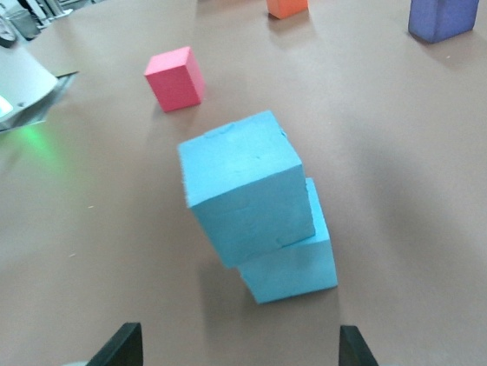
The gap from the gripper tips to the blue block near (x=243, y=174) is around 7.9 cm.
